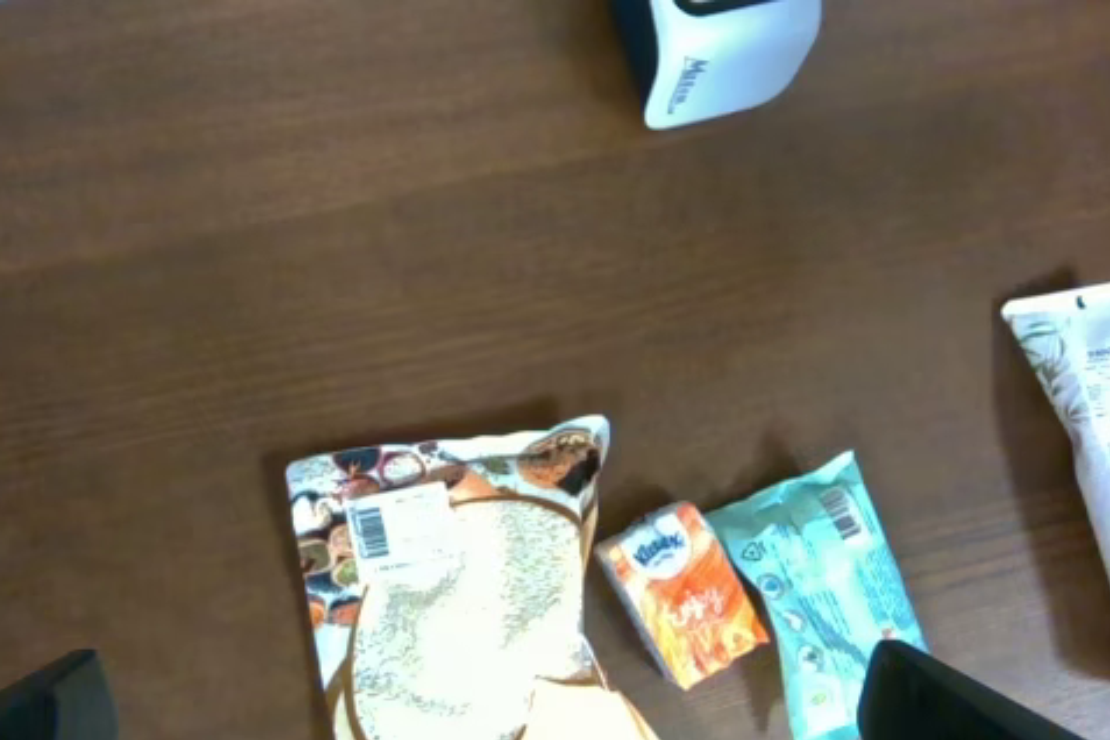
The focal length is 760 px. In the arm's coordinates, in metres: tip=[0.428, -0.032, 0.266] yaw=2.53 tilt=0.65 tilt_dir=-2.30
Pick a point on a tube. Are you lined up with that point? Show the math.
Tube: pixel (1087, 329)
Going straight down, the gripper lands at: (436, 600)
Offset right in the image ≈ 0.341 m
Offset up in the image ≈ 0.142 m
Image right, in the arm's axes = (cos(yaw), sin(yaw)) = (cos(2.53), sin(2.53)) = (-0.819, 0.574)
Image up, in the arm's axes = (-sin(yaw), cos(yaw)) = (-0.574, -0.819)
Move = offset right * image right + offset up * image up = 0.341 * (-0.819, 0.574) + 0.142 * (-0.574, -0.819) = (-0.361, 0.079) m
Target = tip + move = (0.428, -0.032) + (-0.361, 0.079) = (0.067, 0.047) m
Length of the move = sqrt((-0.361)^2 + 0.079^2) = 0.370 m
Lined up (within 0.02 m)? 0.370 >= 0.02, so no
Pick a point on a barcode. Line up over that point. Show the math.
Barcode: pixel (834, 499)
Going straight down, the gripper lands at: (436, 600)
Offset right in the image ≈ 0.188 m
Offset up in the image ≈ 0.049 m
Image right, in the arm's axes = (cos(yaw), sin(yaw)) = (cos(2.53), sin(2.53)) = (-0.819, 0.574)
Image up, in the arm's axes = (-sin(yaw), cos(yaw)) = (-0.574, -0.819)
Move = offset right * image right + offset up * image up = 0.188 * (-0.819, 0.574) + 0.049 * (-0.574, -0.819) = (-0.182, 0.068) m
Target = tip + move = (0.428, -0.032) + (-0.182, 0.068) = (0.246, 0.036) m
Length of the move = sqrt((-0.182)^2 + 0.068^2) = 0.194 m
Lined up already (within 0.02 m)? 0.194 >= 0.02, so no
